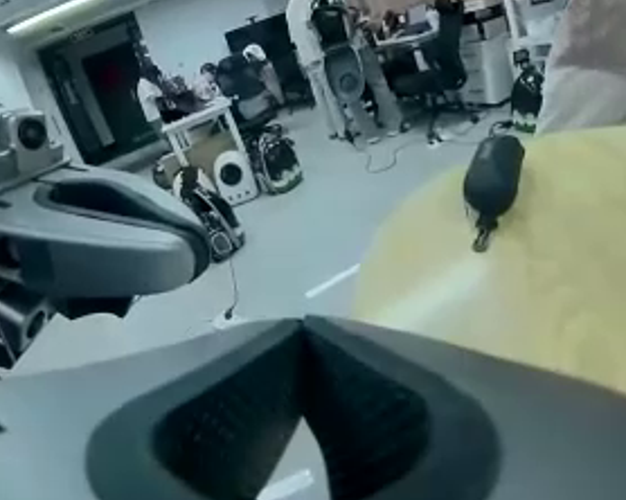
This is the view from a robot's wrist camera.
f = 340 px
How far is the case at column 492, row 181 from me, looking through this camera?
37.2 centimeters
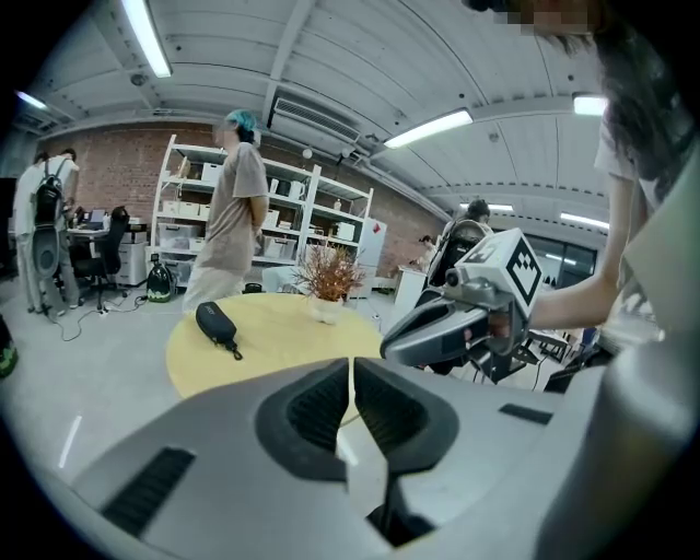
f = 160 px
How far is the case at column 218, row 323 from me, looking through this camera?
29.8 centimeters
